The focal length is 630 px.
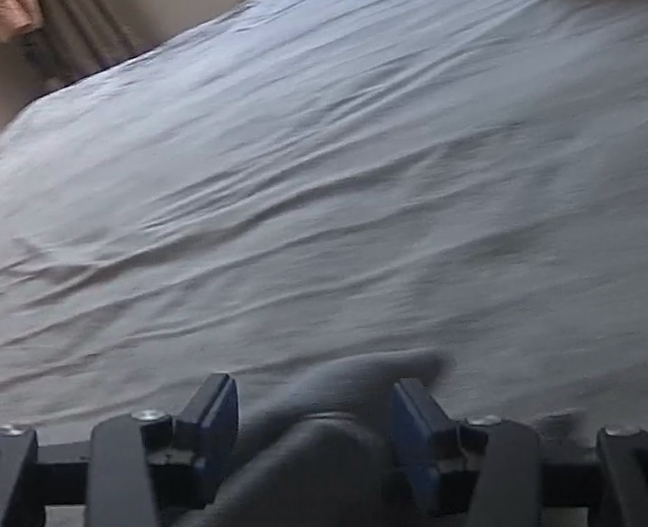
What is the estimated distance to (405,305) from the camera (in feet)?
1.079

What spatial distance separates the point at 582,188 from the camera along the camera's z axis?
330mm

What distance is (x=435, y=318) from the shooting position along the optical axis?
311 millimetres

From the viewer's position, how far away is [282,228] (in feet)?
1.483

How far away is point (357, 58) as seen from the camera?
67.2cm

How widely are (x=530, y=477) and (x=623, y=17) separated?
1.635ft

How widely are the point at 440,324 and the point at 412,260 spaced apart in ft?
0.191

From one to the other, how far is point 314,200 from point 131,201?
0.937ft

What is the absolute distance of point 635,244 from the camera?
0.918 feet

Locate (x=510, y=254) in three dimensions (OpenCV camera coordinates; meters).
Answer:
(0.098, -0.004, 0.322)

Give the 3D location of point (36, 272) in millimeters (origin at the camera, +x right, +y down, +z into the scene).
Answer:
(-305, 12, 624)

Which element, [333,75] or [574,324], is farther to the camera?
[333,75]

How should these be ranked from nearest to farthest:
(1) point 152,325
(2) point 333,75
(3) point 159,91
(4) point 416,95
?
1. (1) point 152,325
2. (4) point 416,95
3. (2) point 333,75
4. (3) point 159,91

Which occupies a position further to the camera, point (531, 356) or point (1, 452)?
point (531, 356)

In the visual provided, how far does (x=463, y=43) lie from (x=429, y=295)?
0.337 m

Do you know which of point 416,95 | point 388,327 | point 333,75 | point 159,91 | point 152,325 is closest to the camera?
point 388,327

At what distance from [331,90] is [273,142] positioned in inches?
3.65

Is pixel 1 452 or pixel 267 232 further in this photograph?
pixel 267 232

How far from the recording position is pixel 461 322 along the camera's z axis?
0.984ft

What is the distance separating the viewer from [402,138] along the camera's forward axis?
473 millimetres

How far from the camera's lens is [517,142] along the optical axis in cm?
39.6

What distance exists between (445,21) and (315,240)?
366 mm

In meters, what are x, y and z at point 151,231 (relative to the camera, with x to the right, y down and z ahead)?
(-0.157, -0.029, 0.561)
